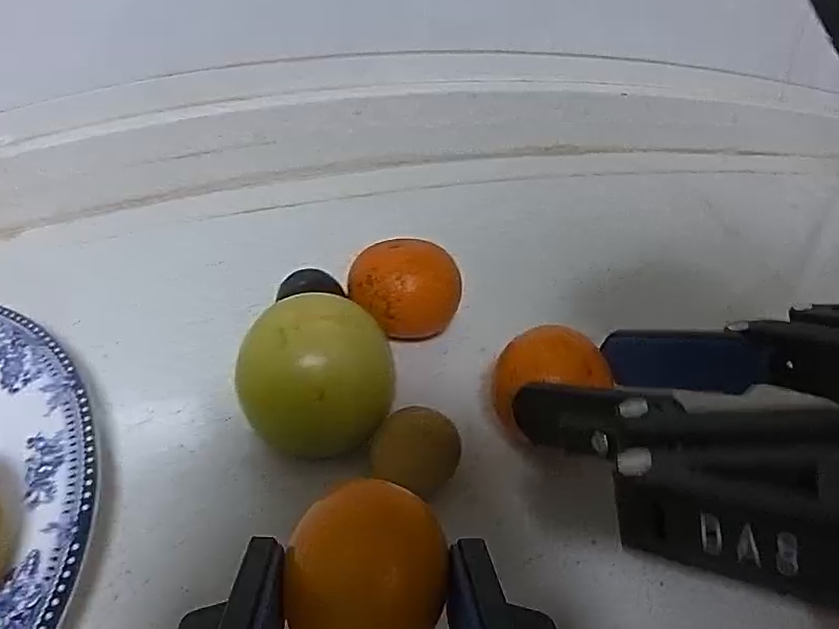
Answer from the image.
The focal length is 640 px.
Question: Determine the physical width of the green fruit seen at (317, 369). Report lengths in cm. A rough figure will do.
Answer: around 5cm

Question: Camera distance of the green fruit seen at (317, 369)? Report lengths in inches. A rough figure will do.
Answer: around 7in

